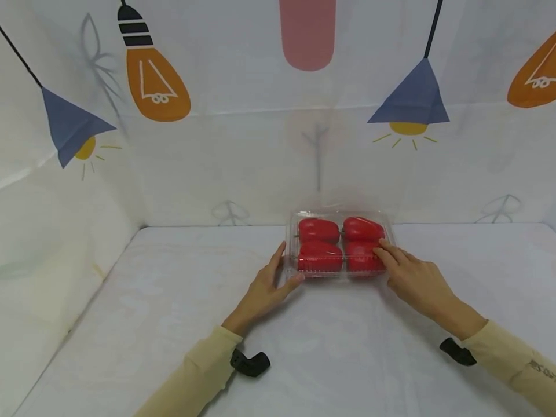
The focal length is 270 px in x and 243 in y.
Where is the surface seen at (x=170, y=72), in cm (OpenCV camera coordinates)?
(-16.4, -23.3, 42.5)

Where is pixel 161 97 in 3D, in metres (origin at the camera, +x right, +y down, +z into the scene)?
(-0.188, -0.202, 0.452)

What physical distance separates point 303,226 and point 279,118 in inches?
9.63

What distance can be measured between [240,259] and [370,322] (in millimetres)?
303

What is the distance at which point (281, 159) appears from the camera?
0.532 metres

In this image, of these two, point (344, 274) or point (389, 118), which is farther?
point (344, 274)

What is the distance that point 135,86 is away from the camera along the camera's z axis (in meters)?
0.453

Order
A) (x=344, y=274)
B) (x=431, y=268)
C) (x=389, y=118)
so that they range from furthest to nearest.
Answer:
(x=344, y=274) → (x=389, y=118) → (x=431, y=268)

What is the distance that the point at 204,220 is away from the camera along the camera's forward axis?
0.666 m

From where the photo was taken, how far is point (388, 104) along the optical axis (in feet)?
1.429

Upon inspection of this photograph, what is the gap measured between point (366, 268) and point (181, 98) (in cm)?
46.8

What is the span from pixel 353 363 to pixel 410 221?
1.214ft

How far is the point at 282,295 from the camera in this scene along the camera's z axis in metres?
0.469

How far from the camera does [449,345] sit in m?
0.385

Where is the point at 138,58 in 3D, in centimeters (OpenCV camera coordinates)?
(-20.7, -25.1, 42.0)

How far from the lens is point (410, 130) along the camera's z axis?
1.514ft

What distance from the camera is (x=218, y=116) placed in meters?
0.467

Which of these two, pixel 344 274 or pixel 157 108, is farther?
pixel 344 274

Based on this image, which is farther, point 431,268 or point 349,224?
point 349,224

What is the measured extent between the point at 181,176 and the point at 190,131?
0.393 feet

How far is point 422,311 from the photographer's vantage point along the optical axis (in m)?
0.370

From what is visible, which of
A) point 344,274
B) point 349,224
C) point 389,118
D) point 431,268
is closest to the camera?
point 431,268

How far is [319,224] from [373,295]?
0.190 metres
